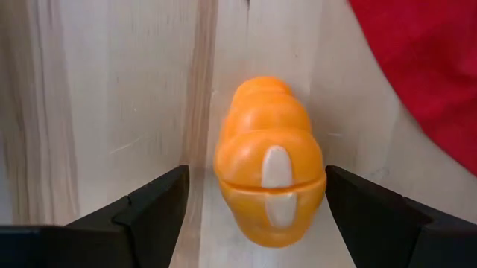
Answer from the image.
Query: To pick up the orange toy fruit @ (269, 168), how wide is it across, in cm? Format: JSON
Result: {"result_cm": 3.6}
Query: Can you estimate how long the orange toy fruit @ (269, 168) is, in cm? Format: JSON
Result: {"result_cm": 6.4}
